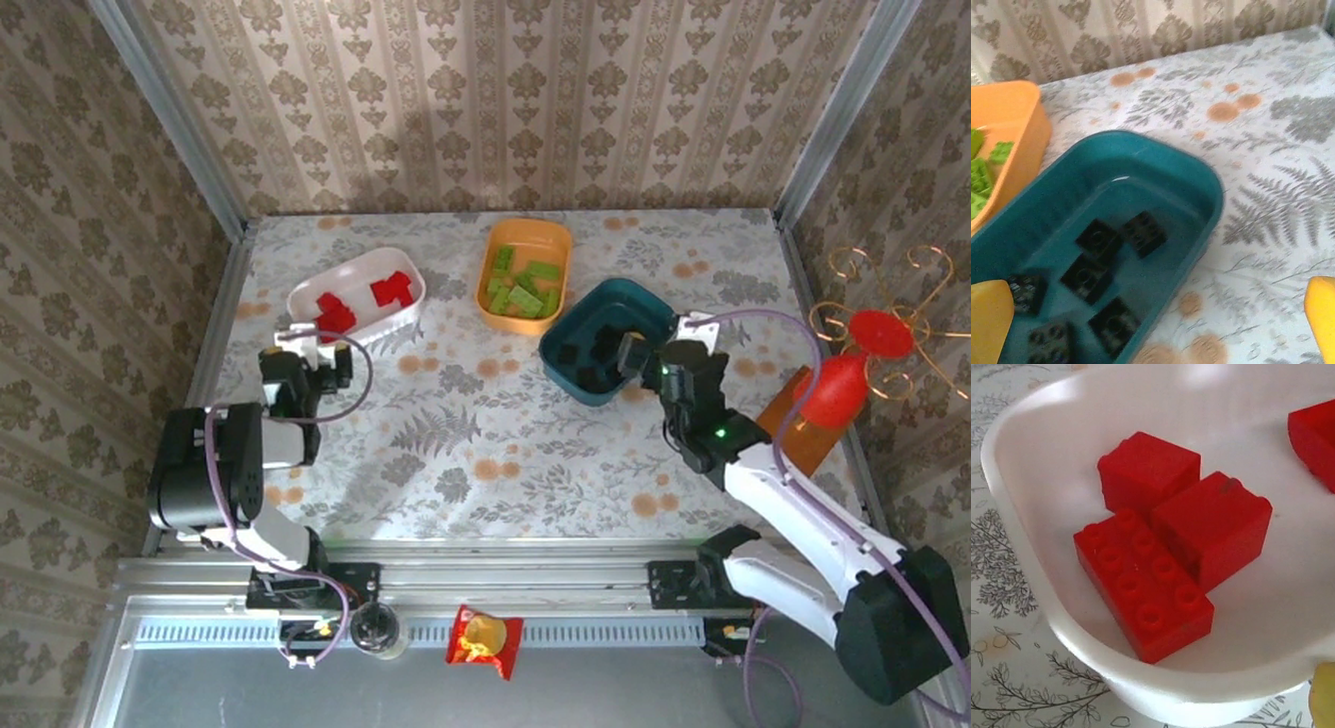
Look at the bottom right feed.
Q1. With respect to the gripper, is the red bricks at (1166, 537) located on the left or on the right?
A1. right

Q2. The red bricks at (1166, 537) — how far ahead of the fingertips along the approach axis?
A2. ~8.9 centimetres

